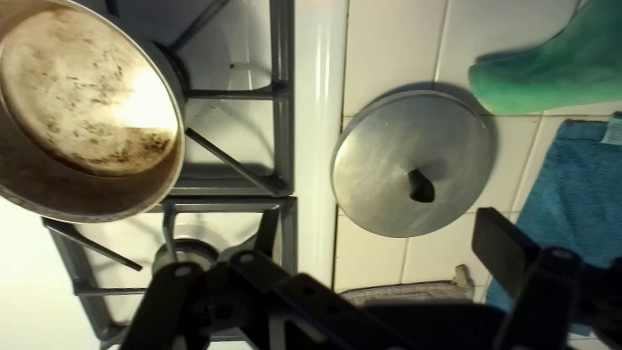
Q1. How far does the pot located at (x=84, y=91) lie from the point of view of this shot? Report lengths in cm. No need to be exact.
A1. I'd estimate 29 centimetres.

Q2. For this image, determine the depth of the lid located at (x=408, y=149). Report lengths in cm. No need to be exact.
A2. Close to 33 centimetres.

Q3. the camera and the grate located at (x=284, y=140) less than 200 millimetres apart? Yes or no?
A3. No

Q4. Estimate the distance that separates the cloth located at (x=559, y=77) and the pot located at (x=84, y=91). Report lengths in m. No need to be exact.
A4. They're about 0.37 metres apart.

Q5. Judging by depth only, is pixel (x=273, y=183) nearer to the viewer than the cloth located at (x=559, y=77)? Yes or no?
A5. No

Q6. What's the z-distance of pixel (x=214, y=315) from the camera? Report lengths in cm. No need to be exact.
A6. Around 11 centimetres.

